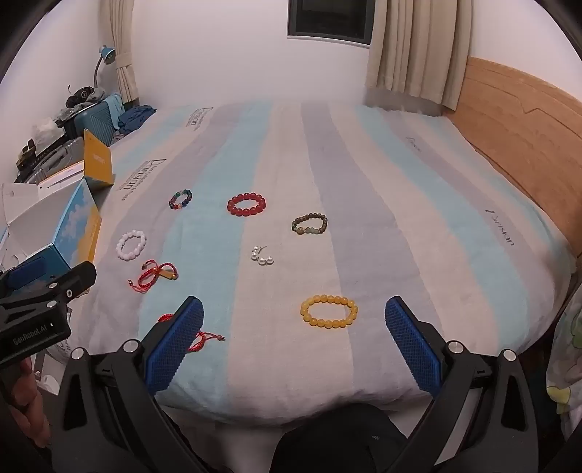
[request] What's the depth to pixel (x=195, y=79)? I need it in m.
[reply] 0.973 m
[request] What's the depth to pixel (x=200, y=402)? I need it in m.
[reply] 0.201 m
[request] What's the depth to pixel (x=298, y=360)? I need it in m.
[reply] 0.237 m
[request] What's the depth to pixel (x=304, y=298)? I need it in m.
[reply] 0.297 m
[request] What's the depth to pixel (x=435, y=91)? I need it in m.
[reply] 0.959 m
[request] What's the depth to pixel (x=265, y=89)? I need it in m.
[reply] 1.077 m
